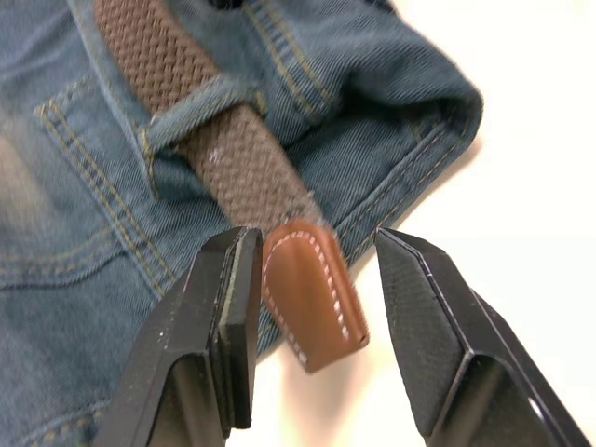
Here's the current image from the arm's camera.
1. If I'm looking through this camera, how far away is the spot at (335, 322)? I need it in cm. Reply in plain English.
The spot at (335, 322) appears at a camera distance of 9.4 cm.
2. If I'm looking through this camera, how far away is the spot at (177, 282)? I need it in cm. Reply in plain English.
The spot at (177, 282) appears at a camera distance of 6.9 cm.
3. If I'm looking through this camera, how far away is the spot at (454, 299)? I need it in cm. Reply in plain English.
The spot at (454, 299) appears at a camera distance of 6.5 cm.
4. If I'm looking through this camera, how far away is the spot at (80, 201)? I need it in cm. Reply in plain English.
The spot at (80, 201) appears at a camera distance of 13.4 cm.
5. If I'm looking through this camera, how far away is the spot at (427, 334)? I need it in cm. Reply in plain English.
The spot at (427, 334) appears at a camera distance of 6.8 cm.
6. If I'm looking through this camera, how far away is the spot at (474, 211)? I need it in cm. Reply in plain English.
The spot at (474, 211) appears at a camera distance of 12.8 cm.
